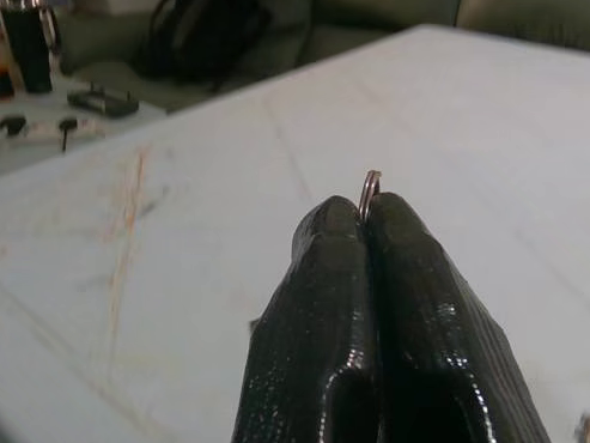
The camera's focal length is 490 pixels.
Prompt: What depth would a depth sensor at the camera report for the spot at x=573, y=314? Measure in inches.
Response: About 8.9 in.

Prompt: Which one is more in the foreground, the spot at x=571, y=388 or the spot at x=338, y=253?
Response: It looks like the spot at x=338, y=253 is nearer.

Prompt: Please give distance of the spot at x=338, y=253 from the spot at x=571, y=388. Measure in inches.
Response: It's about 6.8 in.

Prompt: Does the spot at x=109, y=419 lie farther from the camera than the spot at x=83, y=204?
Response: No

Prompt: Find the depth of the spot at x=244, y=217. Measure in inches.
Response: Somewhere near 11.5 in.

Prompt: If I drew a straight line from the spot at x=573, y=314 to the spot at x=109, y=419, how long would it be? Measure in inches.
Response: I'd say 8.3 in.

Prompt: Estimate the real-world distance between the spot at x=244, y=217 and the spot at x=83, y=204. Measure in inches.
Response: The distance is about 4.1 in.

